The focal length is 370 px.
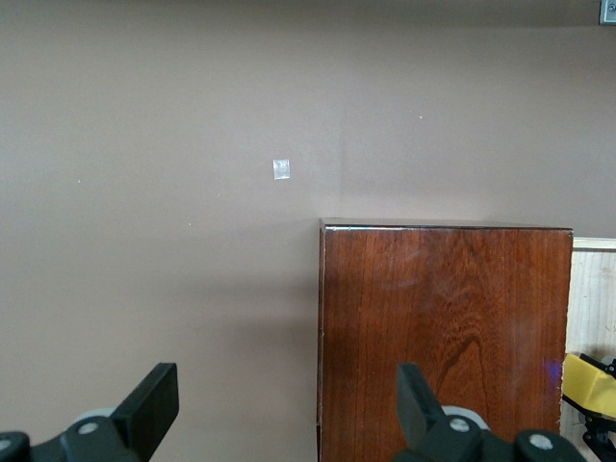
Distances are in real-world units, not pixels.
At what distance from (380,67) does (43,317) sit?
0.66 m

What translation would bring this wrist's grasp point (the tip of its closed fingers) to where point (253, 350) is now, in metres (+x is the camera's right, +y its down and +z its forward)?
(-0.081, 0.122, 0.430)

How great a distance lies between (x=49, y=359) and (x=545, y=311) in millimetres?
703

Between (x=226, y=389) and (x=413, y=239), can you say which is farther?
(x=226, y=389)

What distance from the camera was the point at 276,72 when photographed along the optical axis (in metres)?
0.56

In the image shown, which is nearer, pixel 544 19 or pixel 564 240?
pixel 564 240

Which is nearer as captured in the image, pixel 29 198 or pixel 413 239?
pixel 413 239

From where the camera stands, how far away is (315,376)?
1.957 ft

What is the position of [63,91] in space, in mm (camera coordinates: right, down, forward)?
(-378, -218, 563)

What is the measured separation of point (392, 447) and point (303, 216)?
0.33m

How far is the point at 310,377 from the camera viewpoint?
0.60m

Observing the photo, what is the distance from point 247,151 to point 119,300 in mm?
310

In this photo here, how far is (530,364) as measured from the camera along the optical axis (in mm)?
388

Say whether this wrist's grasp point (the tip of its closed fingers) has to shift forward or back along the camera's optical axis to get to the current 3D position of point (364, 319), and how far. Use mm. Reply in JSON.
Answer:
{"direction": "forward", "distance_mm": 217}

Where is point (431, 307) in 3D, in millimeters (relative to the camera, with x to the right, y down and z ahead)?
(124, 74, 382)

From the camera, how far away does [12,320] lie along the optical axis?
58.6cm

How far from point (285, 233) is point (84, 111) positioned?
0.36 m

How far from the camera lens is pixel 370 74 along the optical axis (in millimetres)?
568

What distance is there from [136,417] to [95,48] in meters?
0.62

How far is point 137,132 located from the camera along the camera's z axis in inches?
22.39

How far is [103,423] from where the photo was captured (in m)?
0.11

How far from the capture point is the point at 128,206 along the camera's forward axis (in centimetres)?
57.7

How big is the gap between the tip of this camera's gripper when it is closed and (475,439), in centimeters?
8.6

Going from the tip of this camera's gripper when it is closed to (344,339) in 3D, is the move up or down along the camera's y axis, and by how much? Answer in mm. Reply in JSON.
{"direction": "down", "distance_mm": 45}

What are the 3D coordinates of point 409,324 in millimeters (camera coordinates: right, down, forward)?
(101, 92, 383)
